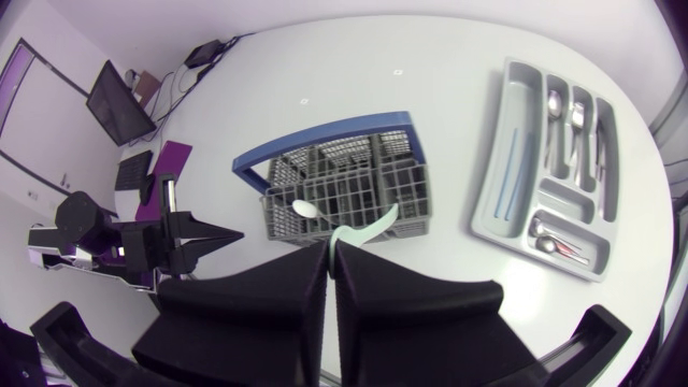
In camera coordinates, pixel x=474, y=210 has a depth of 343 millimeters.
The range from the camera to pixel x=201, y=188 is 605 millimeters.
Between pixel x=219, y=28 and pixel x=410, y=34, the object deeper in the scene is pixel x=219, y=28.
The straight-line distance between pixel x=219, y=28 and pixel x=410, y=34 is 897 millimeters.
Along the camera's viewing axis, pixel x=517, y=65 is 342 millimeters out.
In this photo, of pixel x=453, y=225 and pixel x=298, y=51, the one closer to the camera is pixel x=453, y=225.
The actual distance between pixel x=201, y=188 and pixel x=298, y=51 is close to 503 millimeters.
